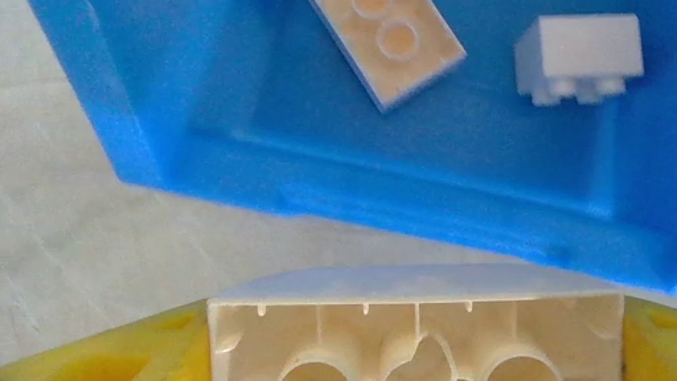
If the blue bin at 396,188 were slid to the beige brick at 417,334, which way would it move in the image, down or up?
down
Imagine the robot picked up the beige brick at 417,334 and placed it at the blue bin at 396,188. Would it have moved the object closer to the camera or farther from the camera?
farther
